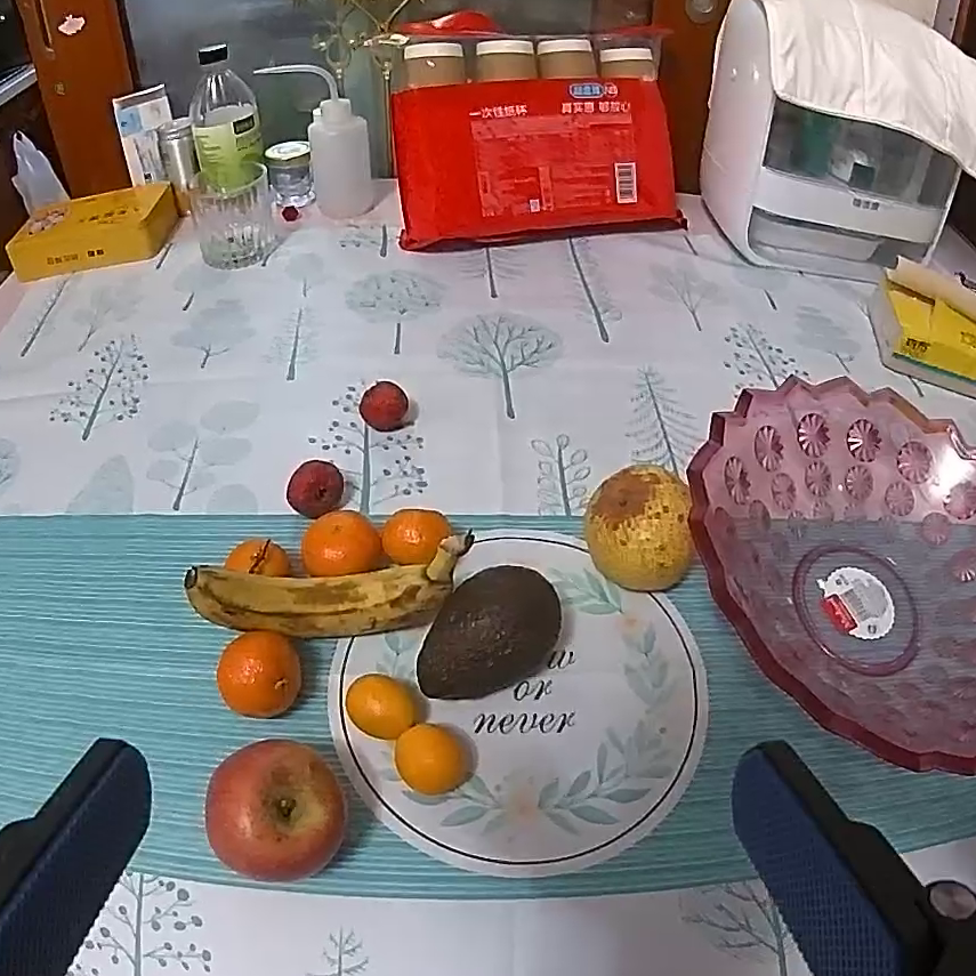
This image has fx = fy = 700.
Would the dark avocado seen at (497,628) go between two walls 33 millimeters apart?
Nope.

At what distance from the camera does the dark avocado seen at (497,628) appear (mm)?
336 millimeters.

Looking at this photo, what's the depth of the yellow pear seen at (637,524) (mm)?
364 millimeters.

